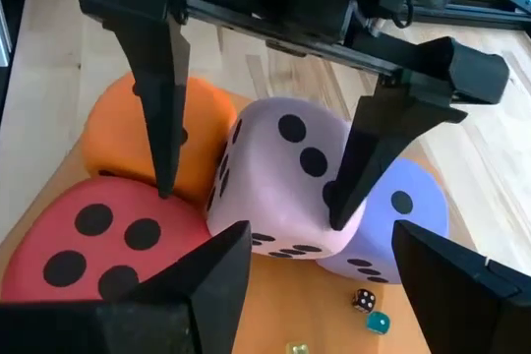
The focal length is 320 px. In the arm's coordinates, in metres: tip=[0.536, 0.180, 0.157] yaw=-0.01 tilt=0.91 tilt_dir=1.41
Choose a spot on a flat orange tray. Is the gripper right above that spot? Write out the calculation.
Flat orange tray: at (273, 296)
Going straight down, the gripper lands at: (274, 302)
Offset right in the picture ≈ 0.000 m
Offset up in the picture ≈ 0.004 m
Picture right, in the arm's axes = (cos(yaw), sin(yaw)) = (cos(-0.01), sin(-0.01)) = (1.000, -0.010)
Picture up, in the arm's axes = (-sin(yaw), cos(yaw)) = (0.010, 1.000)
Move = offset right × picture right + offset up × picture up = 0.000 × (1.000, -0.010) + 0.004 × (0.010, 1.000) = (0.000, 0.004) m
New position = tip + move = (0.536, 0.180) + (0.000, 0.004) = (0.536, 0.184) m
Distance to move = √(0.000² + 0.004²) = 0.004 m
Lined up (within 0.02 m)? 0.004 < 0.02, so yes
